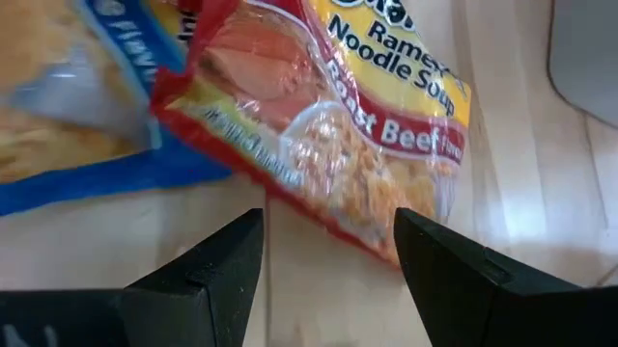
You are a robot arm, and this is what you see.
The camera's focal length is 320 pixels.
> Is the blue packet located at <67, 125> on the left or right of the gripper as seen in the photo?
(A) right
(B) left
B
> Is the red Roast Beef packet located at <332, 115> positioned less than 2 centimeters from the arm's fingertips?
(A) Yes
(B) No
B
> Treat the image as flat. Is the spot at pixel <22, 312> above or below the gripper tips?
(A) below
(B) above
A
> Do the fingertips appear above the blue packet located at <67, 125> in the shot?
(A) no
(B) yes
A
